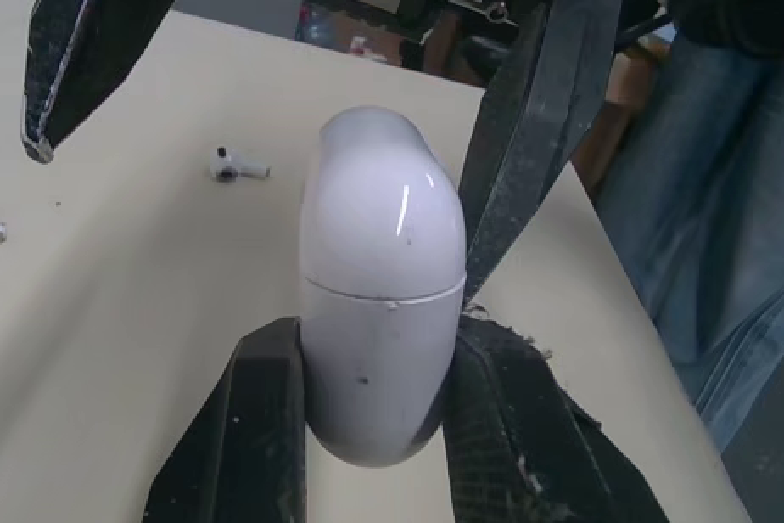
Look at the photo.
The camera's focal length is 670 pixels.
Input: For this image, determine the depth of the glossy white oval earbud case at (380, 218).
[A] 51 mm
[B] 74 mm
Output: [B] 74 mm
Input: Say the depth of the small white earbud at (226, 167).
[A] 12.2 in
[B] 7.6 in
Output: [A] 12.2 in
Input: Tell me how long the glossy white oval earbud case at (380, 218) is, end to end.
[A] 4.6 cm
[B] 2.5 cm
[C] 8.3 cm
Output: [A] 4.6 cm
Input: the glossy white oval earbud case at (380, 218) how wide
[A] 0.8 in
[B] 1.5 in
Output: [A] 0.8 in
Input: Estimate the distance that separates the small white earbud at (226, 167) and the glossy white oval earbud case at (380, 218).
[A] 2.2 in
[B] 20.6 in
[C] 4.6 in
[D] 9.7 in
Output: [D] 9.7 in
